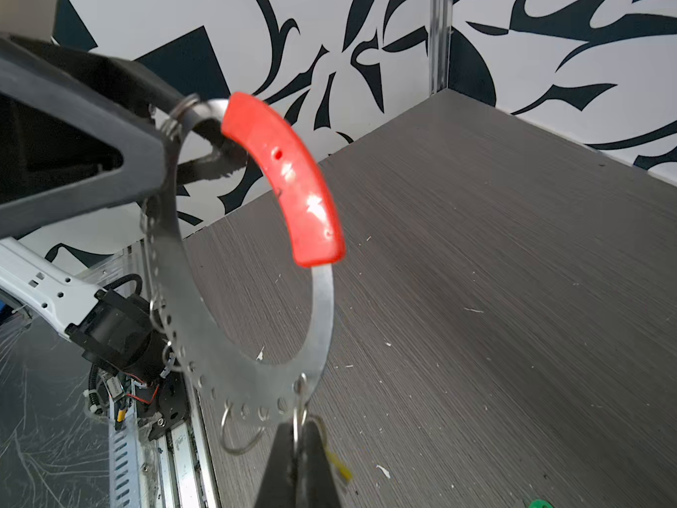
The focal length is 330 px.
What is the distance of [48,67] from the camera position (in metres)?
0.090

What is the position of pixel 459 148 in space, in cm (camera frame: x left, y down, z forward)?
(-22.1, -18.7, 65.8)

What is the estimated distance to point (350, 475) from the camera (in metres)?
0.354

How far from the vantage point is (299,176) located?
0.094m

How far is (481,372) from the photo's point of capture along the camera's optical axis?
40.7cm

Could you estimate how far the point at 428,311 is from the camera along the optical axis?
464mm

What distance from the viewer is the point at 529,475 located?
345mm

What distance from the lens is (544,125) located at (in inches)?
26.59

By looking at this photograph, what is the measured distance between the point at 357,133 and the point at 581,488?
699mm

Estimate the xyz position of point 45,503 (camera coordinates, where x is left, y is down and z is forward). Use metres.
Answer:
(0.374, 0.299, 0.379)

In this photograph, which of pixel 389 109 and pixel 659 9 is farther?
pixel 389 109

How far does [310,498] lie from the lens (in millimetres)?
66

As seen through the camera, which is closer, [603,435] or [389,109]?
[603,435]

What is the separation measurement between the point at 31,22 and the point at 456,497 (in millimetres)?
445

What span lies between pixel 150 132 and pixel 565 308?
48.3cm

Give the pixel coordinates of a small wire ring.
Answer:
[300,407]

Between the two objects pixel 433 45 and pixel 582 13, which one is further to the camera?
pixel 433 45

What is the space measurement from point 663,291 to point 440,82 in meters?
0.588
